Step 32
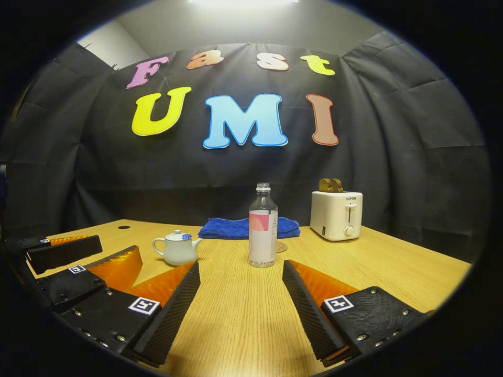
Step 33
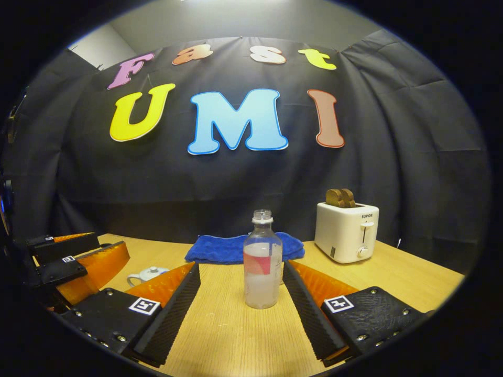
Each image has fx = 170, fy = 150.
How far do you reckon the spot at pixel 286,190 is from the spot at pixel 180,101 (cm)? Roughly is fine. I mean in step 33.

58 cm.

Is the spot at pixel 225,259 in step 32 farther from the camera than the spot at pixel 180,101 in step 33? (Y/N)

N.

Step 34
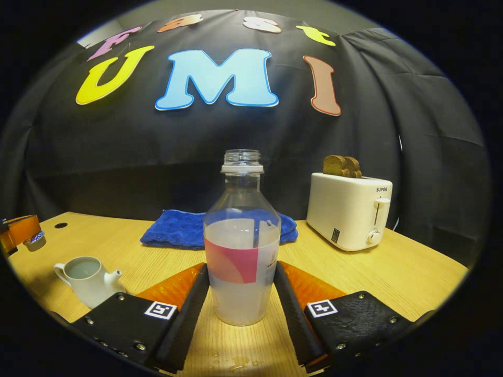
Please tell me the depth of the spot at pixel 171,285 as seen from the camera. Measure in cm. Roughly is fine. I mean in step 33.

9 cm.

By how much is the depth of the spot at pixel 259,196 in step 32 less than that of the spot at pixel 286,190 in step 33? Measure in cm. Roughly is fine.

25 cm.

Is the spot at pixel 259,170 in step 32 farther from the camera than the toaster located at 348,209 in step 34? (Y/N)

Y.

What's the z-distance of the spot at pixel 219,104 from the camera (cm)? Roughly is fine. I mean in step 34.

40 cm.

